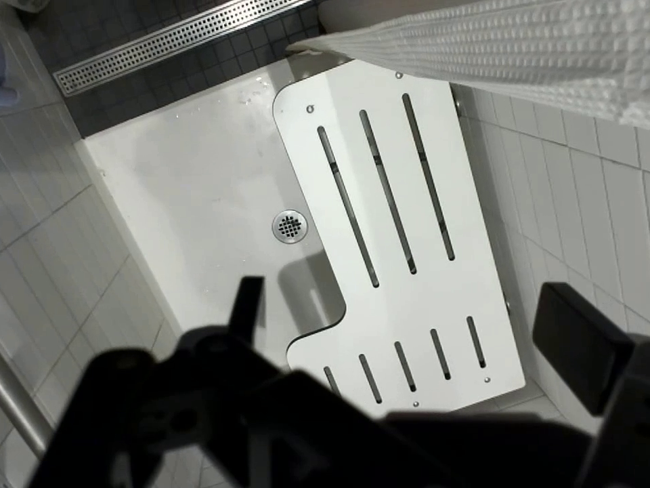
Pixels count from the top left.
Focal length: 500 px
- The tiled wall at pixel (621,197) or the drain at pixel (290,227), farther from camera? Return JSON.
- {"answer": "drain"}
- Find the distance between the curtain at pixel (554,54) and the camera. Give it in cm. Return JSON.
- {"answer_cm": 29.8}
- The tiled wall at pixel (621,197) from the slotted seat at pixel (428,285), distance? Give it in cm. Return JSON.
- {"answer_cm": 50.6}
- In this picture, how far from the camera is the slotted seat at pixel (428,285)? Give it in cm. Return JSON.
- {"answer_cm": 109.6}
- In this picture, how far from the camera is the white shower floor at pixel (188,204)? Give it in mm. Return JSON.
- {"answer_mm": 1506}
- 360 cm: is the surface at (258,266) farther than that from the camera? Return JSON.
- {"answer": false}
